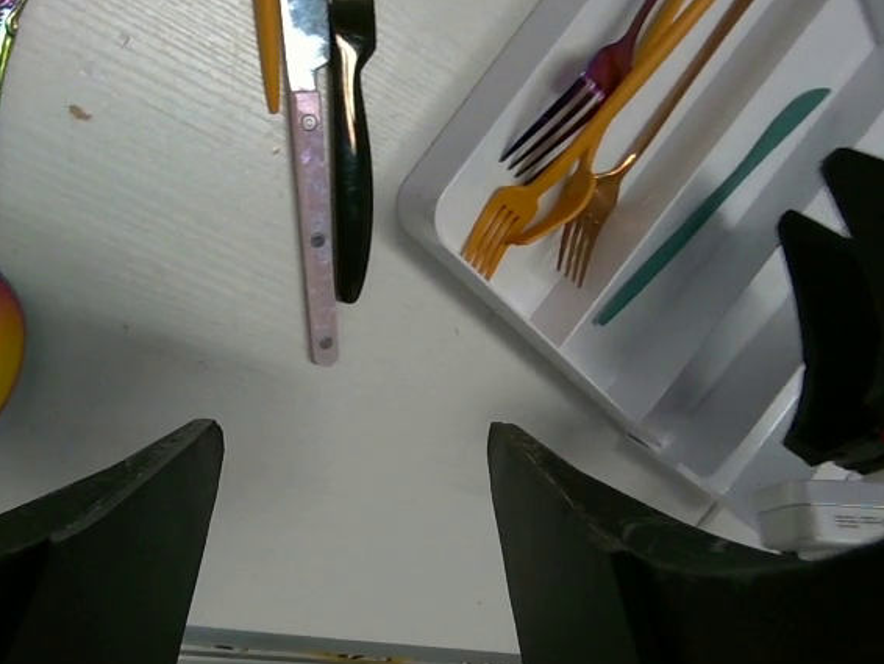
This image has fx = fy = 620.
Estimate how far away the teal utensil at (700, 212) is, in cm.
35.4
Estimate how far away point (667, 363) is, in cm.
34.3
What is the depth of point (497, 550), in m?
0.378
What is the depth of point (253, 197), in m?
0.246
